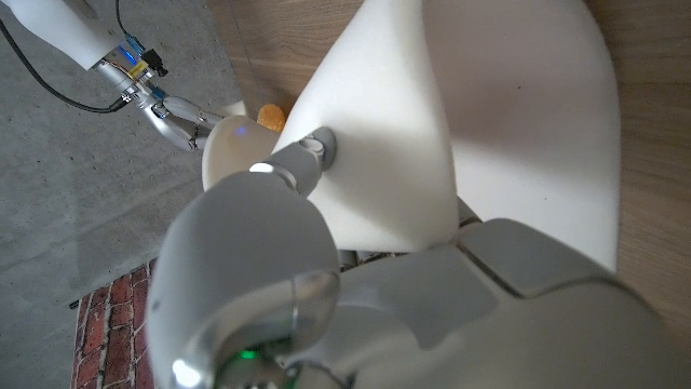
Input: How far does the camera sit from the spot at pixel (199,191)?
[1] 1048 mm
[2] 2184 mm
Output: 1
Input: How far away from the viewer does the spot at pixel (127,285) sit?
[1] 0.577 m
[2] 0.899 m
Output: 2
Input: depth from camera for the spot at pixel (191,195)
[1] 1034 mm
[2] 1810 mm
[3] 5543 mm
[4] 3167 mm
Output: 1
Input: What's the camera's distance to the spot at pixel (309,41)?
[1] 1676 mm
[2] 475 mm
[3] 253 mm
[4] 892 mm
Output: 2
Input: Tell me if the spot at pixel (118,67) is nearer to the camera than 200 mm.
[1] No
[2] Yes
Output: 1
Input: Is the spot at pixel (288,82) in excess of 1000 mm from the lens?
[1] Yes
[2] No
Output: 2
